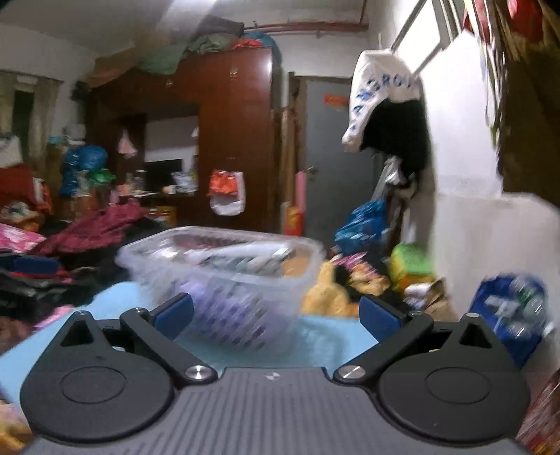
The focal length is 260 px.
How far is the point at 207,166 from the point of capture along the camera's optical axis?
253.3 centimetres

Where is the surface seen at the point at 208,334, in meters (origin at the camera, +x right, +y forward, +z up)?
(-0.095, 0.336, -0.140)

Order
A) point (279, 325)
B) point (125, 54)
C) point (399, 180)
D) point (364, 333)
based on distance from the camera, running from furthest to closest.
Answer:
point (125, 54)
point (399, 180)
point (364, 333)
point (279, 325)

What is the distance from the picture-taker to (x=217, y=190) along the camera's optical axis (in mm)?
2476

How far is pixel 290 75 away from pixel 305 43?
0.501 metres

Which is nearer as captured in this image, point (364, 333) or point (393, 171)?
point (364, 333)

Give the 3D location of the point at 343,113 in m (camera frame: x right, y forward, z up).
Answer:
(0.698, 2.484, 1.264)

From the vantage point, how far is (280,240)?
0.451m

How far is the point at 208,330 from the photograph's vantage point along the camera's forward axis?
333 mm

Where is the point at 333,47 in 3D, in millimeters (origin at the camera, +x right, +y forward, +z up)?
(677, 2493, 2230)

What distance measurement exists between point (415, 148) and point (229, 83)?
198.2 centimetres

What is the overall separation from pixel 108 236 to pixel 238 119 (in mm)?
1730

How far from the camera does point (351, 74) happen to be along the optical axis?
2.532 meters

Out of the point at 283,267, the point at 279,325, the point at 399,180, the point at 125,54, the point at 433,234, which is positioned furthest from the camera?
the point at 125,54

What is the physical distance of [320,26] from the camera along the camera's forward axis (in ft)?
7.694

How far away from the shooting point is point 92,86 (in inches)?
99.50

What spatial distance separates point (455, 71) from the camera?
28.97 inches

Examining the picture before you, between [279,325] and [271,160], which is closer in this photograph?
[279,325]

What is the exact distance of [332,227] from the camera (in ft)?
9.013

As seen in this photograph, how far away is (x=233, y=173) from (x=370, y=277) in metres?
1.773

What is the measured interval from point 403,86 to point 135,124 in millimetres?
3119

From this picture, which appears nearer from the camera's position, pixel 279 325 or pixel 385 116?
pixel 279 325

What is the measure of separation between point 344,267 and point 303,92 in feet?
7.065
